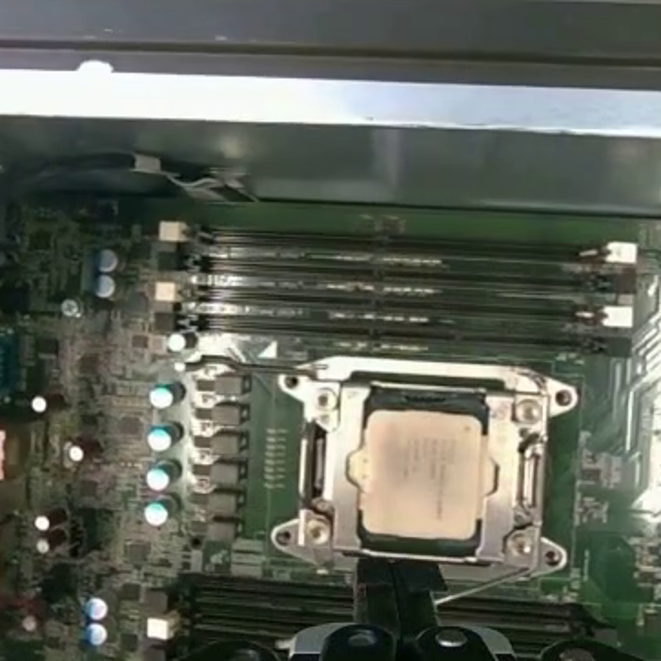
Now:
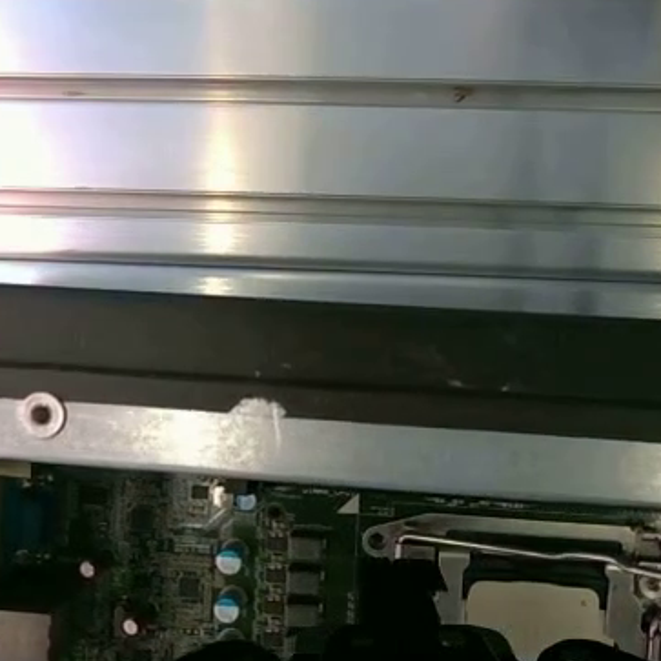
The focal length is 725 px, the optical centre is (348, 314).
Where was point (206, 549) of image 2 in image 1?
[145, 391]
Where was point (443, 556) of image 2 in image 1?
[346, 389]
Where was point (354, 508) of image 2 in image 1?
[272, 353]
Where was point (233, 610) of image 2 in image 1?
[166, 441]
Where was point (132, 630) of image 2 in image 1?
[78, 457]
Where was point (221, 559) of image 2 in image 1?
[155, 395]
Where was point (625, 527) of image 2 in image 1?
[505, 366]
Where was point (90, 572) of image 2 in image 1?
[41, 407]
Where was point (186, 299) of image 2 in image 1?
moved
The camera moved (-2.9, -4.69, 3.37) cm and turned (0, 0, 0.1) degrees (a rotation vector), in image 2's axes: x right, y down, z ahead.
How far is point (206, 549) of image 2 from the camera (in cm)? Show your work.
In image 1: (145, 391)
Lens distortion: small
Corrected for the turn = (145, 391) rotated by (0, 0, -0.1) degrees = (145, 391)
Disparity in y = 391 - 549 = -158 px
Pixels from centre = 391 - 314 = 77 px
Depth = (focal length · move down - pixels from centre · move ahead) / disparity = (725 · (-4.69) - 77 · 3.37) / (-158) = (-3400.25 - 259.49) / (-158) = -3659.74 / (-158) = 23.2 cm
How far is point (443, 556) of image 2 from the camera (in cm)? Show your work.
In image 1: (346, 389)
Lens distortion: small
Corrected for the turn = (346, 389) rotated by (0, 0, -0.1) degrees = (346, 389)
Disparity in y = 389 - 556 = -167 px
Pixels from centre = 389 - 314 = 75 px
Depth = (focal length · move down - pixels from centre · move ahead) / disparity = (725 · (-4.69) - 75 · 3.37) / (-167) = (-3400.25 - 252.75) / (-167) = -3653 / (-167) = 21.9 cm
